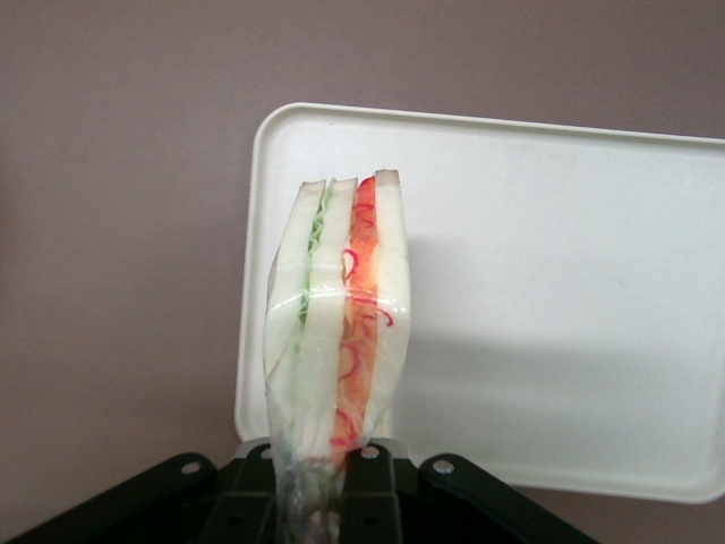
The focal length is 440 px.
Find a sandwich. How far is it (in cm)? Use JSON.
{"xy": [337, 317], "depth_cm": 13.9}
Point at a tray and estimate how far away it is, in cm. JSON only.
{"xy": [544, 283], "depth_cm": 32.6}
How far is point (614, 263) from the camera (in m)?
0.324
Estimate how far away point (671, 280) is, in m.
0.323
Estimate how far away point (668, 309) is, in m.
0.325
